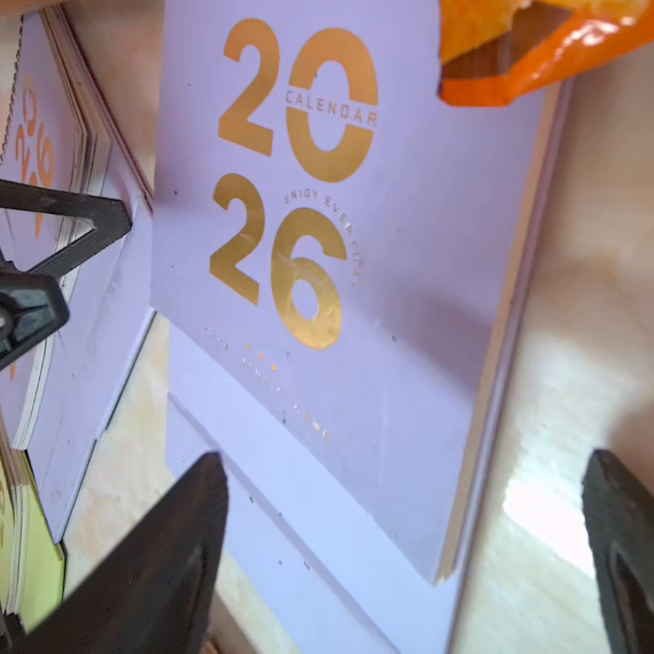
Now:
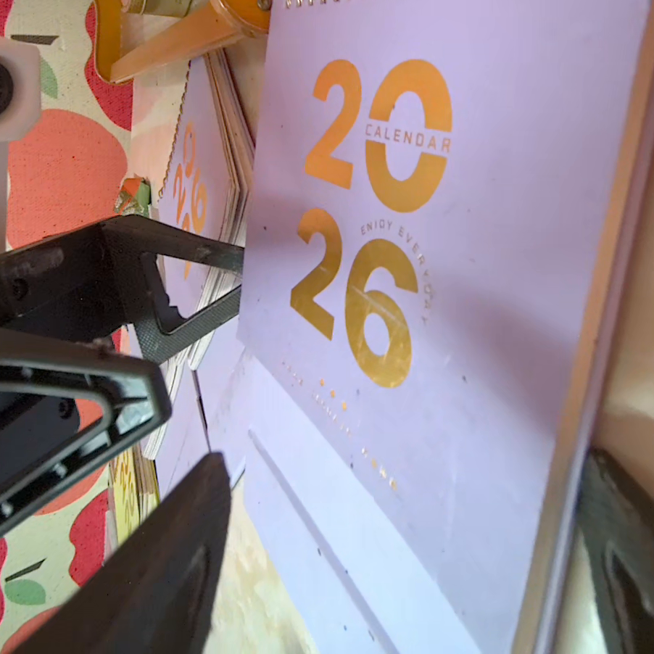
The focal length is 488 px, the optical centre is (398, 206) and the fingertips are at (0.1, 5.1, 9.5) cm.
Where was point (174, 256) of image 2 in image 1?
[13, 208]
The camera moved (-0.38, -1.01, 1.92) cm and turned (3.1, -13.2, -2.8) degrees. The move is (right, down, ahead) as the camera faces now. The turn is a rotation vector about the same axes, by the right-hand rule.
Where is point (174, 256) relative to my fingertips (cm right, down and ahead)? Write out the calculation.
Same point in image 1: (13, 208)
Lens distortion: small, but non-square pixels can throw off triangulation
Depth by eye ≈ 19.0 cm
Right of the camera ≈ -8.8 cm
Down from the camera ≈ 1.8 cm
From the fingertips = (right, down, depth) - fingertips = (-8.8, 1.8, 19.0) - (0.1, 5.1, 9.5) = (-8.9, -3.3, 9.5) cm
If I closed now, would that point be between the fingertips? no
